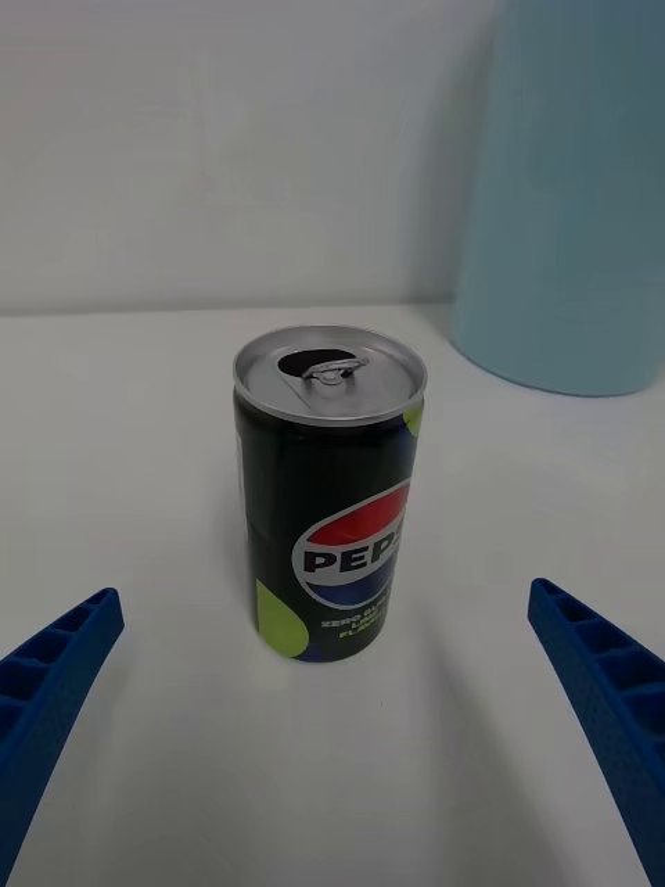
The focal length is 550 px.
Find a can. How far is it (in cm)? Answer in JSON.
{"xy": [326, 445], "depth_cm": 12.9}
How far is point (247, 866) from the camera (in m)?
0.136
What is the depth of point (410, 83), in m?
0.366
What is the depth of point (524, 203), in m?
0.306
